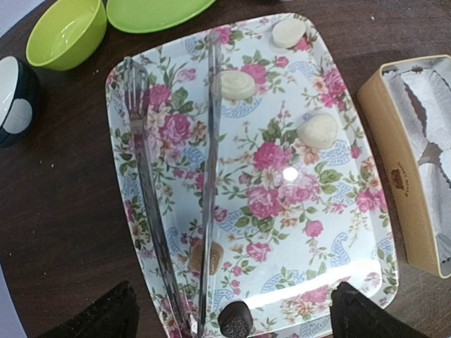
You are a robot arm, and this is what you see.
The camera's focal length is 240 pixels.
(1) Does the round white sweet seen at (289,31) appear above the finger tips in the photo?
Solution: yes
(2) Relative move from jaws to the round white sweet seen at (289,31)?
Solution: right by 5.3 cm, up by 13.3 cm, forward by 16.9 cm
